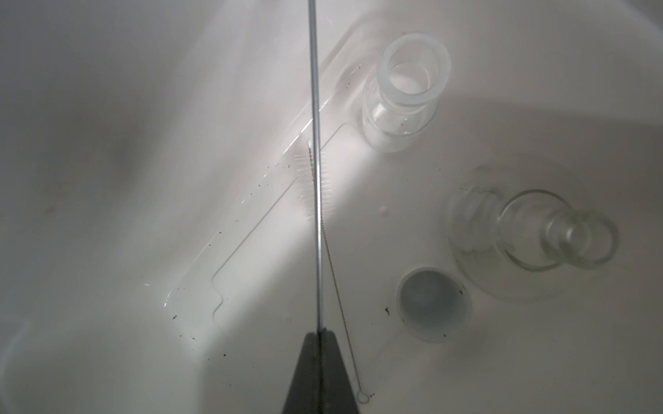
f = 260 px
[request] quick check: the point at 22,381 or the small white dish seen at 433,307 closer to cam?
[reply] Of the point at 22,381 and the small white dish seen at 433,307, the lower depth value goes to the point at 22,381.
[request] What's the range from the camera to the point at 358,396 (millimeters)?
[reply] Seen from the camera, the point at 358,396 lies at a depth of 216mm.
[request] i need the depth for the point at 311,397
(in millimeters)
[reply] From the viewpoint of this photo, the point at 311,397 is 66mm away.
